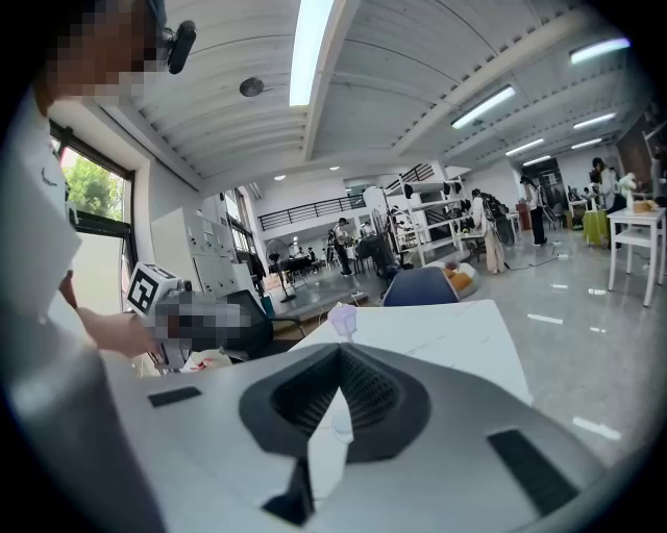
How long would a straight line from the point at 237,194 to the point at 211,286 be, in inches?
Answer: Looks like 171.2 inches.
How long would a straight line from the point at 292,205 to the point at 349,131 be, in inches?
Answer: Looks like 108.6 inches.
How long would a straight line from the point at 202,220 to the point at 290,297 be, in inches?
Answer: Looks like 103.8 inches.
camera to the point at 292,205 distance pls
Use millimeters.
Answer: Its depth is about 4396 millimeters.
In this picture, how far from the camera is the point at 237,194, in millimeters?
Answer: About 4202 millimeters from the camera.
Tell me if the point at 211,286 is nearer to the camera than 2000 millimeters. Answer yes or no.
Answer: Yes.
